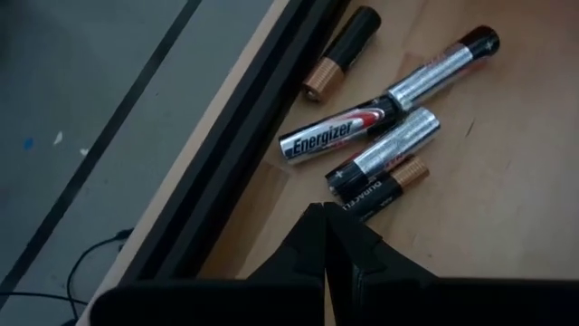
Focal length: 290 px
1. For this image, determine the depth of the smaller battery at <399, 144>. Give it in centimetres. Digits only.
11.4
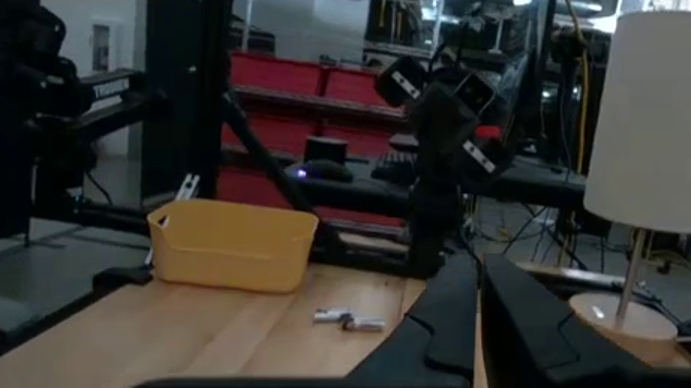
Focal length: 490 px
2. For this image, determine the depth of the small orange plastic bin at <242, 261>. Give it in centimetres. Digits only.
59.2
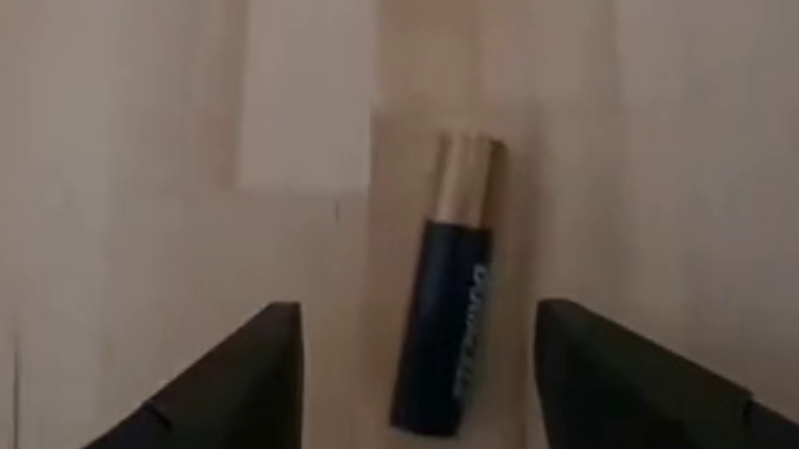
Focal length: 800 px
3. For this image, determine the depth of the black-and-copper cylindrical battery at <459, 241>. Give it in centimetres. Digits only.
11.2
